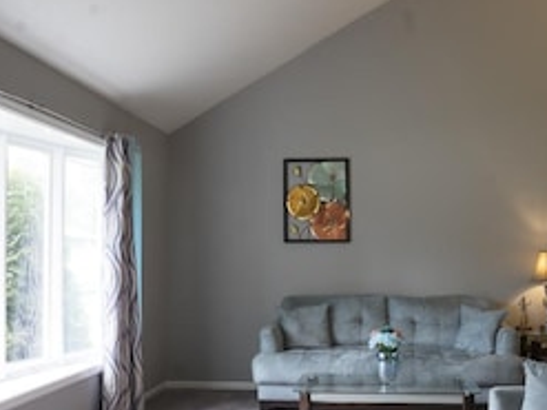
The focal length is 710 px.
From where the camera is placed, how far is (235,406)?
5.70 metres

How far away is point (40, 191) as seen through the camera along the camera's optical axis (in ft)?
16.2

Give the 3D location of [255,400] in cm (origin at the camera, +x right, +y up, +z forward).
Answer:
(-14, -162, 595)

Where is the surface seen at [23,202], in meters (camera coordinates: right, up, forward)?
(-1.61, 0.01, 4.74)

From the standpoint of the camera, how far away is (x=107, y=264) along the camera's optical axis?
5205 mm

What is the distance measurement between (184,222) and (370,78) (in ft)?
6.97

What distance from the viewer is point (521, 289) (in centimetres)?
603

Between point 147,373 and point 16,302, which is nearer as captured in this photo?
point 16,302

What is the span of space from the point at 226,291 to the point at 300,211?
38.5 inches

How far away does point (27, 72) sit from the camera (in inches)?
164

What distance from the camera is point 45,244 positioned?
4.98 m

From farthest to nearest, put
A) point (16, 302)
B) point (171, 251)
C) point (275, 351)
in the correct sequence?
point (171, 251) → point (275, 351) → point (16, 302)

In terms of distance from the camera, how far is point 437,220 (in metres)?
6.17

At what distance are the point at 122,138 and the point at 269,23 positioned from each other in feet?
4.52

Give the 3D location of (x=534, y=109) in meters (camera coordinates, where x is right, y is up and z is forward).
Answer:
(2.28, 0.83, 6.09)

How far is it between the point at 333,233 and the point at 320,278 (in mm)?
411

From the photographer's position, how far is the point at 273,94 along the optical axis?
6.45 m

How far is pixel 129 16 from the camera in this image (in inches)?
166

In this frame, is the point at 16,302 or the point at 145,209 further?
the point at 145,209

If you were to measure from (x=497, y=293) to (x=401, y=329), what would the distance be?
0.93 meters

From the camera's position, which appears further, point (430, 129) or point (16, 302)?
point (430, 129)

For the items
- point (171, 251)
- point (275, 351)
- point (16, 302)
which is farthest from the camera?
point (171, 251)

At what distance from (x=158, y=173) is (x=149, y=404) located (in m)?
1.98
